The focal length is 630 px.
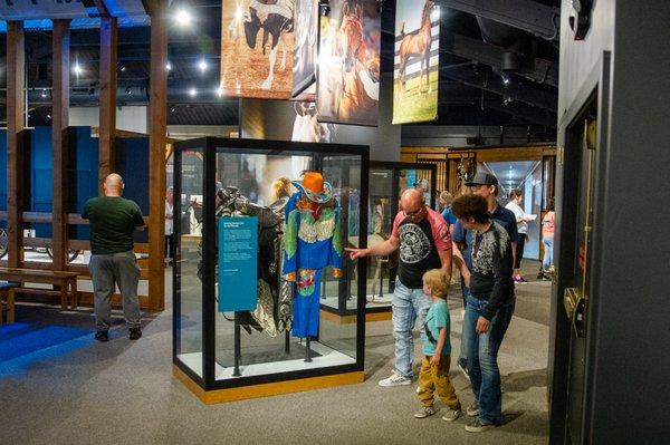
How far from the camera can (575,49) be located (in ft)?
11.8

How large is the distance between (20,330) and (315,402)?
3.83m

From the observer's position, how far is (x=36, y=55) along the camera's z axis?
13078 mm

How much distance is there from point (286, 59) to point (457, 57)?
723 centimetres

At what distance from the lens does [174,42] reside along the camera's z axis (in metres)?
13.2

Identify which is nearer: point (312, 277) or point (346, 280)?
point (312, 277)

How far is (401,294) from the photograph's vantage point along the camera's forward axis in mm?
4855

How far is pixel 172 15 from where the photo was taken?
32.8ft

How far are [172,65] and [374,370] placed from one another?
11408 mm

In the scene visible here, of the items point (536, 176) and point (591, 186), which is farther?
point (536, 176)

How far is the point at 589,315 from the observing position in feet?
7.25

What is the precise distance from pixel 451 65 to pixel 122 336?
8874mm

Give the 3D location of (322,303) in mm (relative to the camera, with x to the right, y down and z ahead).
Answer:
(-140, 891, 6930)

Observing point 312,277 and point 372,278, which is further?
point 372,278

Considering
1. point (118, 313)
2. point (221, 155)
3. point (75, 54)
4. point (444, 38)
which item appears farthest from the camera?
point (75, 54)

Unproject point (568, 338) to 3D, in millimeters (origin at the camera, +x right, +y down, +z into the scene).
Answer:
(1320, 655, 3578)

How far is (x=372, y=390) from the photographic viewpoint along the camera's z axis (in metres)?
4.94

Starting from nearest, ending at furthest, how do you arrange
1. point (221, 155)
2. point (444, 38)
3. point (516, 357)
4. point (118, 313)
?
point (221, 155)
point (516, 357)
point (118, 313)
point (444, 38)

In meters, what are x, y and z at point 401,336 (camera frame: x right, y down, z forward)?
(0.52, 0.89, 4.96)

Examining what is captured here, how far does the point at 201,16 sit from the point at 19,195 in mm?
4729

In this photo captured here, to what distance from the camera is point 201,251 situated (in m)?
4.63

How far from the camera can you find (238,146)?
4516 mm

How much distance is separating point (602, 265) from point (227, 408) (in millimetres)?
3122
